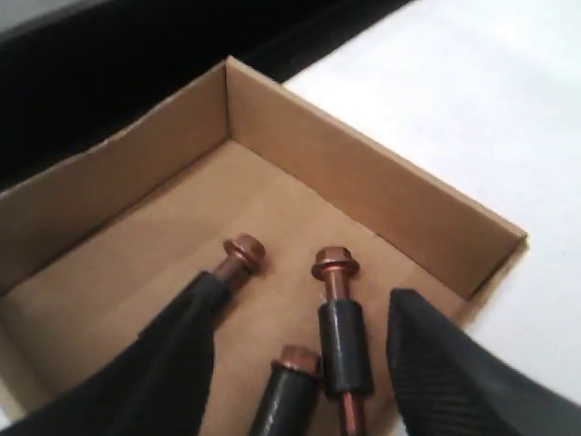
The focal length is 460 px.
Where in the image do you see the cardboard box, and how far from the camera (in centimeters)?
(367,182), 19.6 centimeters

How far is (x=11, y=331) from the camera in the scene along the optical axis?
181 mm

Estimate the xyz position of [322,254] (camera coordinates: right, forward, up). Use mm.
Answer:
(13, 194, -15)

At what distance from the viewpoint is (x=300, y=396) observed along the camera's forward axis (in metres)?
0.160

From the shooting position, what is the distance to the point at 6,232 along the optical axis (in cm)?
17.0

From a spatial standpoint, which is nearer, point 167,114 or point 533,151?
point 167,114

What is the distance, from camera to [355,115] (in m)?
0.262

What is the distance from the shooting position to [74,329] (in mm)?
183

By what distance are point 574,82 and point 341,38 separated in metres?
0.151

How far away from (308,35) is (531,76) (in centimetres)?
14.6

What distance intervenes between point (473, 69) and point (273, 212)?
0.172 meters

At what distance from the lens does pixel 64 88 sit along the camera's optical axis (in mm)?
225

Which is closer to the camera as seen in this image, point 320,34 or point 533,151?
point 533,151

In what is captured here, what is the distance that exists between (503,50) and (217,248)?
0.772ft

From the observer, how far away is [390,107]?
268 mm

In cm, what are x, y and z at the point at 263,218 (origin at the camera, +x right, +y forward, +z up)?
(-1.3, 21.7, 0.0)

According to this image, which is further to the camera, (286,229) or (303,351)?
(286,229)

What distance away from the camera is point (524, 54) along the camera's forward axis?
0.302 metres
